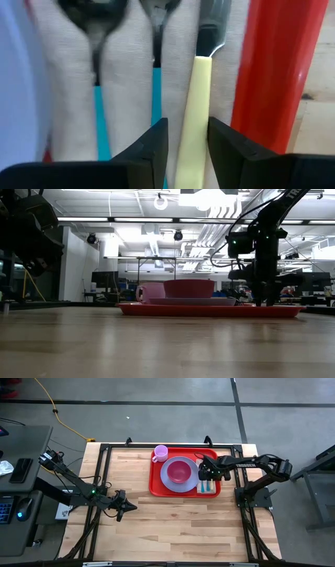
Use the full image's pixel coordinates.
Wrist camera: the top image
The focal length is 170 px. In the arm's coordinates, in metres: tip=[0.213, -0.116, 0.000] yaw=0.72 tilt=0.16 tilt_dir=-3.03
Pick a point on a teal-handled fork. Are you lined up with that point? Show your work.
Teal-handled fork: at (155, 94)
Spot straight below the gripper: (187, 123)
Error right in the picture ≈ -0.020 m
Error up in the picture ≈ 0.018 m
Picture right, in the arm's axes = (cos(yaw), sin(yaw)) = (cos(0.72), sin(0.72)) = (0.752, 0.659)
Picture up, in the arm's axes = (-sin(yaw), cos(yaw)) = (-0.659, 0.752)
Move = error right * picture right + error up * picture up = -0.020 * (0.752, 0.659) + 0.018 * (-0.659, 0.752) = (-0.027, 0.000) m
New position = tip + move = (0.213, -0.116) + (-0.027, 0.000) = (0.186, -0.116) m
Distance to move = sqrt((-0.027)^2 + 0.000^2) = 0.027 m
Lined up (within 0.02 m)? 0.027 >= 0.02, so no
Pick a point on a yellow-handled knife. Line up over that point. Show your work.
Yellow-handled knife: at (197, 100)
Spot straight below the gripper: (187, 123)
Error right in the picture ≈ 0.007 m
Error up in the picture ≈ 0.018 m
Picture right, in the arm's axes = (cos(yaw), sin(yaw)) = (cos(0.72), sin(0.72)) = (0.752, 0.659)
Picture up, in the arm's axes = (-sin(yaw), cos(yaw)) = (-0.659, 0.752)
Move = error right * picture right + error up * picture up = 0.007 * (0.752, 0.659) + 0.018 * (-0.659, 0.752) = (-0.007, 0.018) m
New position = tip + move = (0.213, -0.116) + (-0.007, 0.018) = (0.206, -0.098) m
Distance to move = sqrt((-0.007)^2 + 0.018^2) = 0.019 m
Lined up already (within 0.02 m)? 0.019 < 0.02, so yes
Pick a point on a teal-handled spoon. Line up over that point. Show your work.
Teal-handled spoon: at (97, 104)
Spot straight below the gripper: (187, 123)
Error right in the picture ≈ -0.059 m
Error up in the picture ≈ 0.010 m
Picture right, in the arm's axes = (cos(yaw), sin(yaw)) = (cos(0.72), sin(0.72)) = (0.752, 0.659)
Picture up, in the arm's axes = (-sin(yaw), cos(yaw)) = (-0.659, 0.752)
Move = error right * picture right + error up * picture up = -0.059 * (0.752, 0.659) + 0.010 * (-0.659, 0.752) = (-0.051, -0.031) m
New position = tip + move = (0.213, -0.116) + (-0.051, -0.031) = (0.162, -0.147) m
Distance to move = sqrt((-0.051)^2 + (-0.031)^2) = 0.060 m
Lined up already (within 0.02 m)? 0.060 >= 0.02, so no
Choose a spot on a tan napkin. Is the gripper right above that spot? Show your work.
Tan napkin: at (128, 84)
Spot straight below the gripper: (187, 123)
Error right in the picture ≈ -0.038 m
Error up in the picture ≈ 0.024 m
Picture right, in the arm's axes = (cos(yaw), sin(yaw)) = (cos(0.72), sin(0.72)) = (0.752, 0.659)
Picture up, in the arm's axes = (-sin(yaw), cos(yaw)) = (-0.659, 0.752)
Move = error right * picture right + error up * picture up = -0.038 * (0.752, 0.659) + 0.024 * (-0.659, 0.752) = (-0.044, -0.007) m
New position = tip + move = (0.213, -0.116) + (-0.044, -0.007) = (0.169, -0.123) m
Distance to move = sqrt((-0.044)^2 + (-0.007)^2) = 0.045 m
Lined up (within 0.02 m)? 0.045 >= 0.02, so no
